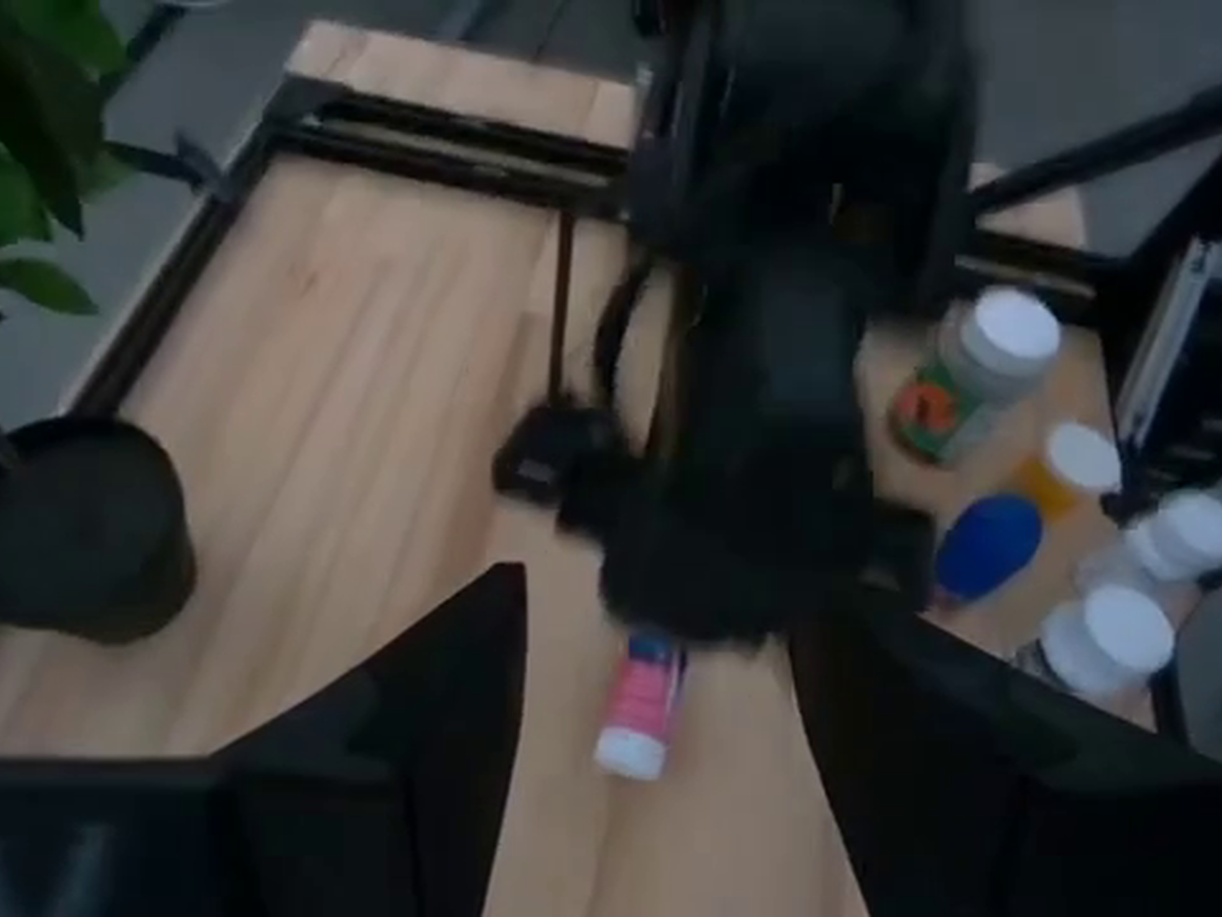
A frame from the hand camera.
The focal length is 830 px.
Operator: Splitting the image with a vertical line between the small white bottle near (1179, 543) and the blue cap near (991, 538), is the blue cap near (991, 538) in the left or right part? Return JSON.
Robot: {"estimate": "left"}
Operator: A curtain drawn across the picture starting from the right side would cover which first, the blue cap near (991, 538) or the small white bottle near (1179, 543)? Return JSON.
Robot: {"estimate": "the small white bottle"}
